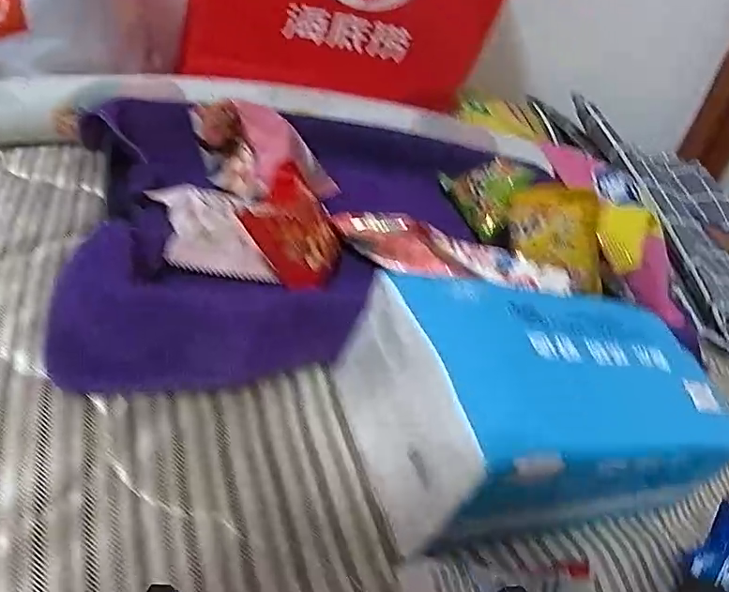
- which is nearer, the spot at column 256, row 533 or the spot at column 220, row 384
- the spot at column 256, row 533
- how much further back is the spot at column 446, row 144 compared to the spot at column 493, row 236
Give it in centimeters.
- 6.6 cm
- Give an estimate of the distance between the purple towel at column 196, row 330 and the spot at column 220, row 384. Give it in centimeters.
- 2.4 cm
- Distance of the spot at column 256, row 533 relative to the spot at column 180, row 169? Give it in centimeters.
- 23.5 cm
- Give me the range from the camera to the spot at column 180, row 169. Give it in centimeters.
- 32.7 cm
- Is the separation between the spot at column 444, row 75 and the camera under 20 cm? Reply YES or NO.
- NO
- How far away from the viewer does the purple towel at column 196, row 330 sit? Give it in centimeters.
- 19.0 cm
